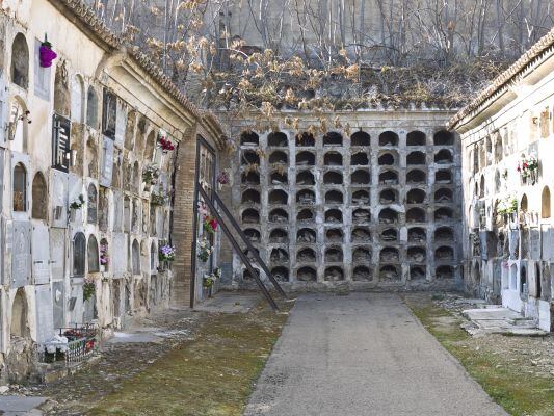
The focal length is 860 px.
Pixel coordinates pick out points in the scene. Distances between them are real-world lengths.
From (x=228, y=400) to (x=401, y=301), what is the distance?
1022 centimetres

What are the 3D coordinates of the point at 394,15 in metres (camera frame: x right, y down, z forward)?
(3.35, -5.50, 24.32)

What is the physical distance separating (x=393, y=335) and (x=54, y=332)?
512 cm

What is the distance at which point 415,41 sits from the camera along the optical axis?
2404 cm

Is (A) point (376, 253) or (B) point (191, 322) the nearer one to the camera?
(B) point (191, 322)

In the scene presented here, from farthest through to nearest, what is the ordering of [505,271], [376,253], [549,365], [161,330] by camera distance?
[376,253], [505,271], [161,330], [549,365]

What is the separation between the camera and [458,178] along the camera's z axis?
19456 millimetres

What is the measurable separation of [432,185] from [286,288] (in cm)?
411

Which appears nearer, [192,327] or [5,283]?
[5,283]

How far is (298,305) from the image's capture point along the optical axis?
16.7 m

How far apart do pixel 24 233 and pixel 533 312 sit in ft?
26.1

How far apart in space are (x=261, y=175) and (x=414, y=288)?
437cm

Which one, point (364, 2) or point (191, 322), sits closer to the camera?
point (191, 322)

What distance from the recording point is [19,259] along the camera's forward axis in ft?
26.2

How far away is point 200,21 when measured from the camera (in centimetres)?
2137

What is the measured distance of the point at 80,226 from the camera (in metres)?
10.1

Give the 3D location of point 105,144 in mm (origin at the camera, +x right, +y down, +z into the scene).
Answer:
(-2208, -825, 11209)

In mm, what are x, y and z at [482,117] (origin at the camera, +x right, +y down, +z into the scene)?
(3972, -1757, 16384)

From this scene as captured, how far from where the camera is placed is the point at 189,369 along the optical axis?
893 centimetres

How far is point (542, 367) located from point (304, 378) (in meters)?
2.61

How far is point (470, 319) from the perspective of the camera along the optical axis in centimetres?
1342

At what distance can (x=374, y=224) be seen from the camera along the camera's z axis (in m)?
19.6

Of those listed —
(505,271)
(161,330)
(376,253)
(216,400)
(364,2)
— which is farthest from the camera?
(364,2)
